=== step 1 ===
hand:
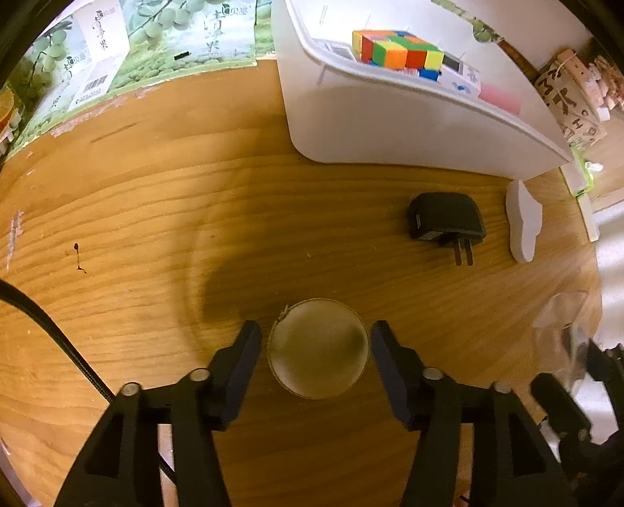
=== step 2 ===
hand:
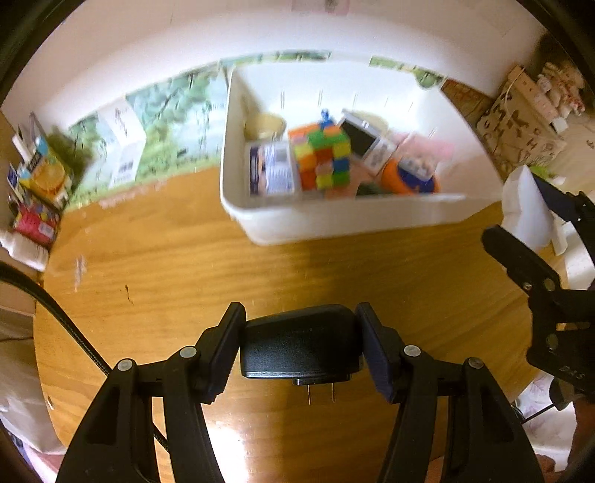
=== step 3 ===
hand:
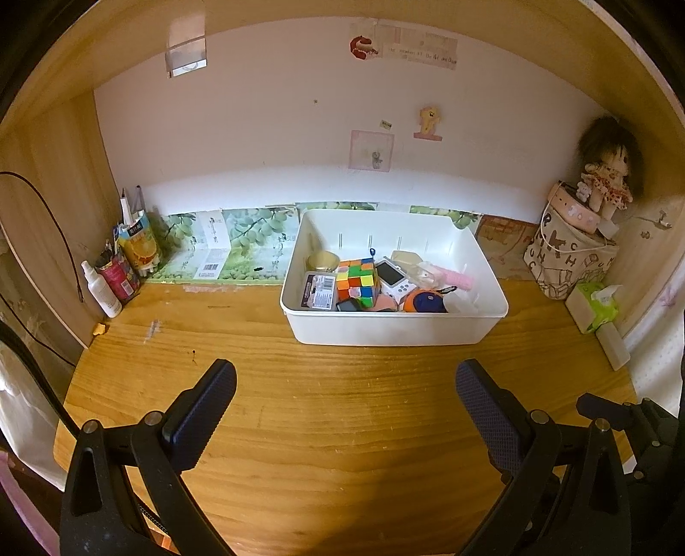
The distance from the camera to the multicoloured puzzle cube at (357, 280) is 37.9 centimetres.
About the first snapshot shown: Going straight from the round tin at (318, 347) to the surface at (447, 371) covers 10.6 centimetres.
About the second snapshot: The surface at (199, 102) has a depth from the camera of 27.0 centimetres.
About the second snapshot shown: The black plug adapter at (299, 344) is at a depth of 9.8 centimetres.
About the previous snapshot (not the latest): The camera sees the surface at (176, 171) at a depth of 27.2 centimetres.
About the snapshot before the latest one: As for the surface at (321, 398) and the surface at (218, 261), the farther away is the surface at (218, 261).
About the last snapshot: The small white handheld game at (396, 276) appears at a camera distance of 44.2 centimetres.
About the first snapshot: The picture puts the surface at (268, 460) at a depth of 10.8 centimetres.
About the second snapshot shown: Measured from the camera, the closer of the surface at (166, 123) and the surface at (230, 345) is the surface at (230, 345).
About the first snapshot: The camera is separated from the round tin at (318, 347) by 11.5 centimetres.
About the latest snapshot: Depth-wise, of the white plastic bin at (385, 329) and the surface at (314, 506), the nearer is the surface at (314, 506).
